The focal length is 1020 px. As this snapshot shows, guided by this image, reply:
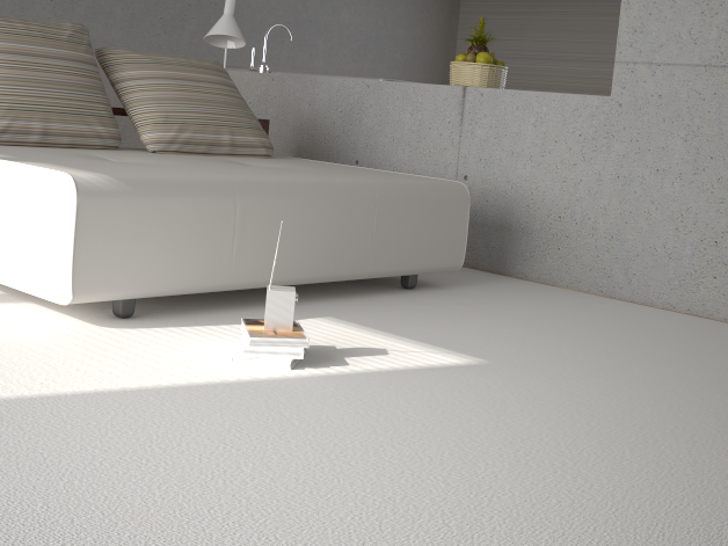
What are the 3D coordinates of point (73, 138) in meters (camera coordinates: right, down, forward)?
(-1.33, -0.62, 4.77)

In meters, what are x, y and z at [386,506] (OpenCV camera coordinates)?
(0.05, 0.49, 2.18)

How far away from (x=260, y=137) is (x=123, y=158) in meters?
1.05

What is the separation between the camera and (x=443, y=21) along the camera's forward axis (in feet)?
34.9

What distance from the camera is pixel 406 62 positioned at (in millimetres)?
10332

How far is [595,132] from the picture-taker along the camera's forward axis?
203 inches

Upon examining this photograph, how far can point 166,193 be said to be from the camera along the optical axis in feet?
12.0

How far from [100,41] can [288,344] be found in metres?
5.31

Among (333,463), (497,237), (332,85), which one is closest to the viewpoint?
(333,463)

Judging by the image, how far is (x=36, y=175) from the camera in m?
3.56

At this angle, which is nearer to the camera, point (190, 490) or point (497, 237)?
point (190, 490)

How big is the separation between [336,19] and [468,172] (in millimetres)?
4311

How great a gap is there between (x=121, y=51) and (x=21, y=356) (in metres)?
2.55

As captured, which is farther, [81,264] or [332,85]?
[332,85]

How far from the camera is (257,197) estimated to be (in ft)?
13.0

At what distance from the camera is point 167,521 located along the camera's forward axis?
2027 millimetres

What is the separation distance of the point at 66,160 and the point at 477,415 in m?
2.03

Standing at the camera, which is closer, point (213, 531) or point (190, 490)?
point (213, 531)

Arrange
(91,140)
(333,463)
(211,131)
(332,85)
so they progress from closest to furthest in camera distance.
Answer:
(333,463) < (91,140) < (211,131) < (332,85)

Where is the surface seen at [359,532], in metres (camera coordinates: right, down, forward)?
(-0.01, 0.51, 2.04)

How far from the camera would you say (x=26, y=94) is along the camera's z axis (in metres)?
4.62

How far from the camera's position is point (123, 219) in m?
3.56

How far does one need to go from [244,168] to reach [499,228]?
1.69 metres
